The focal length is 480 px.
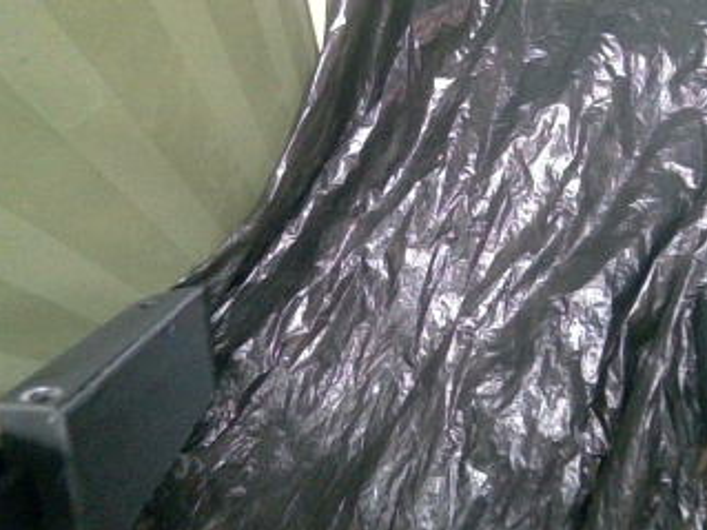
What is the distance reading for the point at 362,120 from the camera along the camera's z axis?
13.6cm

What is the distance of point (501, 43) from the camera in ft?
0.454

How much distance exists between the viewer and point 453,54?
0.457ft

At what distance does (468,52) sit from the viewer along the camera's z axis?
13.9cm

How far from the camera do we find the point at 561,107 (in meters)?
0.123

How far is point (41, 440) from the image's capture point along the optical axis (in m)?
0.055
